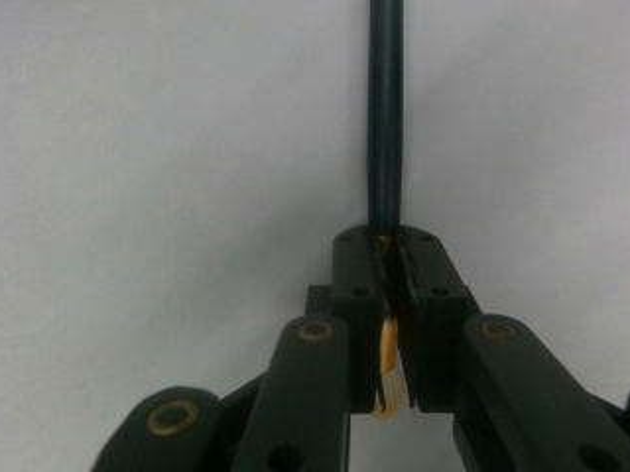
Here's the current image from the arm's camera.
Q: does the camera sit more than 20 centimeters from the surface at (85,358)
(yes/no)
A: no
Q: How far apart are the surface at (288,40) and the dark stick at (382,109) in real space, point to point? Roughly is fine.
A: Roughly 3 centimeters in a straight line.
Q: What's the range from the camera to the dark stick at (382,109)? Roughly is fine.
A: Its depth is about 9 centimeters.
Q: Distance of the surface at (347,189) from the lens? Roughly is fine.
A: It's about 10 centimeters away.
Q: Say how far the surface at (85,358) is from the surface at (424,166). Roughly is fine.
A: Around 9 centimeters.
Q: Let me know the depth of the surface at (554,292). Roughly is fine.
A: I'd estimate 11 centimeters.
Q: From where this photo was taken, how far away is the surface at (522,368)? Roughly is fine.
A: 6 centimeters.
